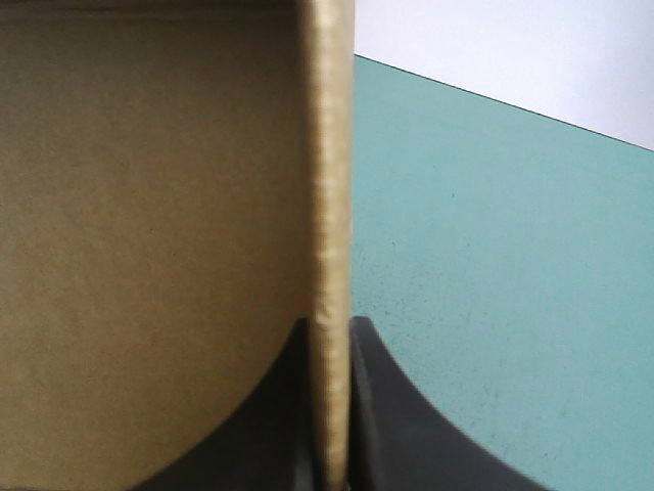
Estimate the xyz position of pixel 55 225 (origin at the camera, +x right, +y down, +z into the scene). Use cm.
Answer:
(-8.9, 0.1, 16.7)

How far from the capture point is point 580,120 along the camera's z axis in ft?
1.893

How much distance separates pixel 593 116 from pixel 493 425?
0.364m

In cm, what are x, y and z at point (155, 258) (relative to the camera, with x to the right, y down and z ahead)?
(-5.6, 1.2, 16.6)

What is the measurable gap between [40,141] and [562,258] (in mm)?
482

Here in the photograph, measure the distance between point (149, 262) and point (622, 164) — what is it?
56.0 cm

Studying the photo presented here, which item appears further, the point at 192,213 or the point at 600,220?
the point at 600,220

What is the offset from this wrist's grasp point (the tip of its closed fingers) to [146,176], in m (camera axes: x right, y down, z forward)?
(-0.059, -0.047, 0.040)

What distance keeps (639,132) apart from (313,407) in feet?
2.049

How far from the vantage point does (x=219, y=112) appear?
15.9cm

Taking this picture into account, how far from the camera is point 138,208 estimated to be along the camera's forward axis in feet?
0.538

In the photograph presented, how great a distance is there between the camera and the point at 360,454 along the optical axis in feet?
0.221

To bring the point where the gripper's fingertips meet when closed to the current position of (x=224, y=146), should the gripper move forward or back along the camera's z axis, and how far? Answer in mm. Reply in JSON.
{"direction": "forward", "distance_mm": 38}

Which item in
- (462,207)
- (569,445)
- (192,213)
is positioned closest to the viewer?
(192,213)

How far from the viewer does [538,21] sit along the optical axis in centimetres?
60.0

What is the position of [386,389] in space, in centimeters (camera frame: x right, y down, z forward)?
(1.0, 2.9, 8.6)

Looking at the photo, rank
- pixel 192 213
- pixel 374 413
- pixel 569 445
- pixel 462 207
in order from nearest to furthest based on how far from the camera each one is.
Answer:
pixel 374 413, pixel 192 213, pixel 569 445, pixel 462 207

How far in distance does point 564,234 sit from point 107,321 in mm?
474

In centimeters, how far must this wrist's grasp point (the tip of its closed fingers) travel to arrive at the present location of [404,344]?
35.5

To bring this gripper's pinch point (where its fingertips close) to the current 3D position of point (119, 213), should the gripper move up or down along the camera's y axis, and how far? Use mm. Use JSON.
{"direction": "up", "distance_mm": 35}

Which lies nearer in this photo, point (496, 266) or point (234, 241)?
point (234, 241)

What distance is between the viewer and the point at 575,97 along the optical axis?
58.4 cm

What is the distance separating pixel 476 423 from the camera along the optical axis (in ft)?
1.439

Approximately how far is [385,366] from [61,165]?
0.418ft

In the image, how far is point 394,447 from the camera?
0.227ft

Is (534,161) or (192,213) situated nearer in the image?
(192,213)

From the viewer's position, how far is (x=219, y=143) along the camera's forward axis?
16.0 cm
